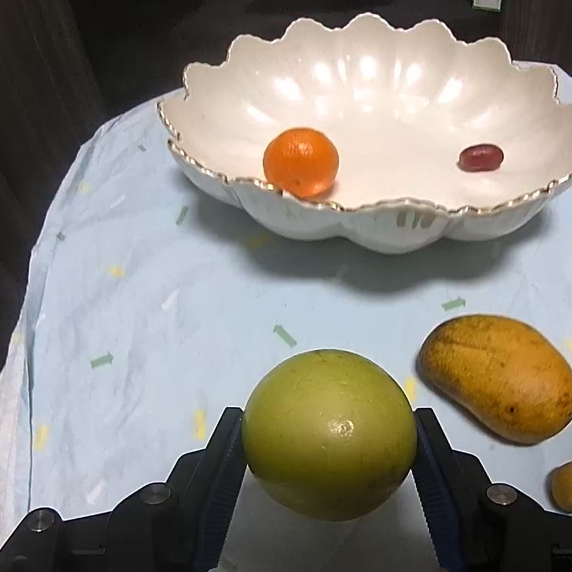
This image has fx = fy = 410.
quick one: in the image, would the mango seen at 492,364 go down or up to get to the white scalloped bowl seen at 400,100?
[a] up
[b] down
a

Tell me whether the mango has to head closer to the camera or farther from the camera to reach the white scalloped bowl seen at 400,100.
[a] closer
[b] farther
b

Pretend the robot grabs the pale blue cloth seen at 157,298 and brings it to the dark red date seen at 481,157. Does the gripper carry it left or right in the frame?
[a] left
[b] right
b

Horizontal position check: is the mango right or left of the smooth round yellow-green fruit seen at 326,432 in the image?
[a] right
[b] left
a

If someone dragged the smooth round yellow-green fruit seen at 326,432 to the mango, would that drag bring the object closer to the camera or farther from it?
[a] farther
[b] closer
a

